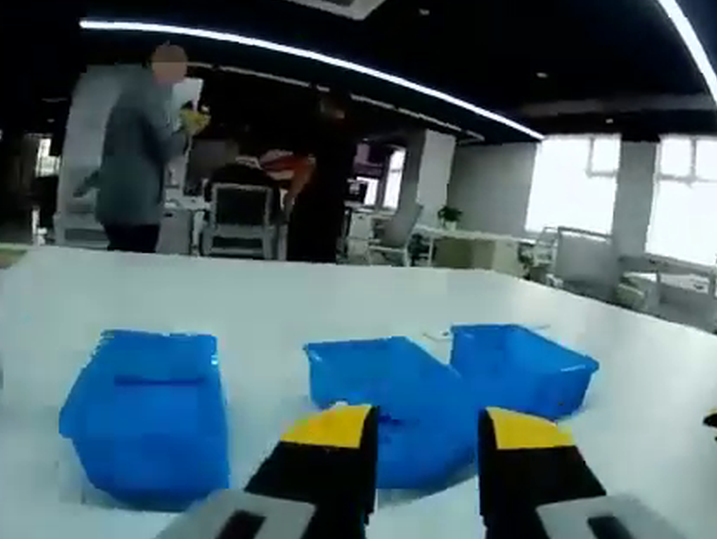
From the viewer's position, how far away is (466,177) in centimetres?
522.0

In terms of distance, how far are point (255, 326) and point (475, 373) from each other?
0.321 metres

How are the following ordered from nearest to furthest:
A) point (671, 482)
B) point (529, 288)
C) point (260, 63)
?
point (671, 482)
point (529, 288)
point (260, 63)

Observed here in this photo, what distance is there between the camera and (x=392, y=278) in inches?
39.86

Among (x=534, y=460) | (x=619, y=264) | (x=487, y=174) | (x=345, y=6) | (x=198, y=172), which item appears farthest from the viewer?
(x=487, y=174)

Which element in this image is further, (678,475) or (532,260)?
(532,260)

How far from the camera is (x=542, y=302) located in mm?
903

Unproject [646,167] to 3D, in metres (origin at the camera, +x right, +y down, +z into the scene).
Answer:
(3.724, -1.309, 3.542)

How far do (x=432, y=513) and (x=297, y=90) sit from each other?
17.746 ft

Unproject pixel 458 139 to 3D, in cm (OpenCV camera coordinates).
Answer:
(149.4, -199.2, 520.5)

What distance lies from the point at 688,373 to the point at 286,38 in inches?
155.72

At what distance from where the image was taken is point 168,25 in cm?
265.0

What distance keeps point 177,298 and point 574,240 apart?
2.192m

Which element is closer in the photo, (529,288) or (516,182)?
(529,288)

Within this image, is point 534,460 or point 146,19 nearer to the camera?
point 534,460

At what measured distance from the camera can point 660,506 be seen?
16.6 cm

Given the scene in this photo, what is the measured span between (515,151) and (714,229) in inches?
119.32

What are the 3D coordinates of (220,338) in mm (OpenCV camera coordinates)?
(-188, 94, 467)

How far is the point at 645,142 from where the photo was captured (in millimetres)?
3529

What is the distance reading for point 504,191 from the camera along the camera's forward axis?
482.4 centimetres

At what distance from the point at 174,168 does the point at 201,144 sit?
1378 millimetres

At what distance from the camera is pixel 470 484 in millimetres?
238

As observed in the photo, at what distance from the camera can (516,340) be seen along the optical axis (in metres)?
0.480
